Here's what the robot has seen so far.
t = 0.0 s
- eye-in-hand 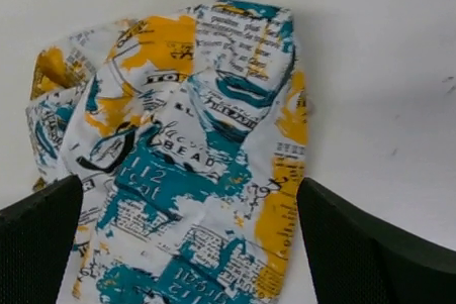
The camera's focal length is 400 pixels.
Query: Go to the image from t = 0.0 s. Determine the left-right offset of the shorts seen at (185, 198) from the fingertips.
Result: left by 14 mm
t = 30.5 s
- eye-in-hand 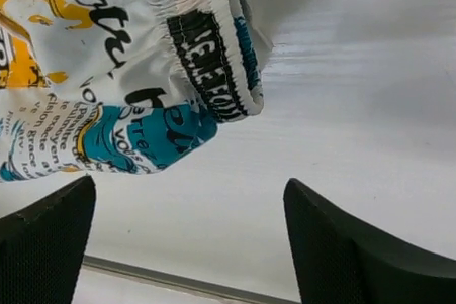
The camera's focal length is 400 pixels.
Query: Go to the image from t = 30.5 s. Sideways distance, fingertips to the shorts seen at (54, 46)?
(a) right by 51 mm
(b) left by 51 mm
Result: (b)
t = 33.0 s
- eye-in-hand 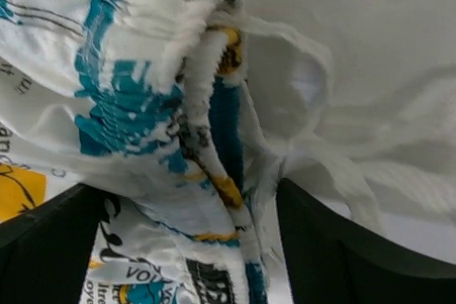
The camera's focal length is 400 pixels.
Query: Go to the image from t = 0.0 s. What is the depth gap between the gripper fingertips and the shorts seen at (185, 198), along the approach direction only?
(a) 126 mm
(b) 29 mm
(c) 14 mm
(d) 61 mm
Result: (a)
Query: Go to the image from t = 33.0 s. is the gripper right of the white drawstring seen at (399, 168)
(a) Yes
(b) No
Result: (b)
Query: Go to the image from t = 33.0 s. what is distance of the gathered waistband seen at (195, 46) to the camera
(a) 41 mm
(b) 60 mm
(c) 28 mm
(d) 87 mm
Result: (d)
